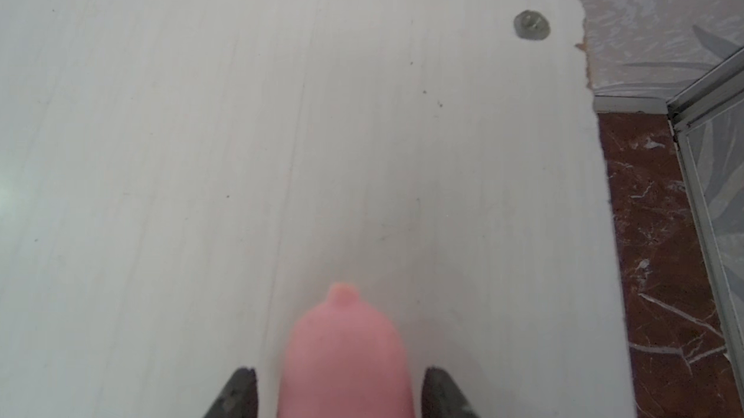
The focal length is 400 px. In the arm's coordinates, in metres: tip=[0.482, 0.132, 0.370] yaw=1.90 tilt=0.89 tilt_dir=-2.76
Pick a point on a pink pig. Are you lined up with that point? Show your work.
Pink pig: at (344, 414)
Spot straight below the gripper: (329, 387)
Error right in the picture ≈ 0.004 m
Error up in the picture ≈ -0.004 m
Picture right, in the arm's axes = (cos(yaw), sin(yaw)) = (cos(1.90), sin(1.90)) = (-0.323, 0.946)
Picture up, in the arm's axes = (-sin(yaw), cos(yaw)) = (-0.946, -0.323)
Move = error right × picture right + error up × picture up = 0.004 × (-0.323, 0.946) + (-0.004) × (-0.946, -0.323) = (0.002, 0.005) m
Target = tip + move = (0.482, 0.132) + (0.002, 0.005) = (0.484, 0.137) m
Distance to move = √(0.002² + 0.005²) = 0.005 m
Lined up (within 0.02 m)? 0.005 < 0.02, so yes
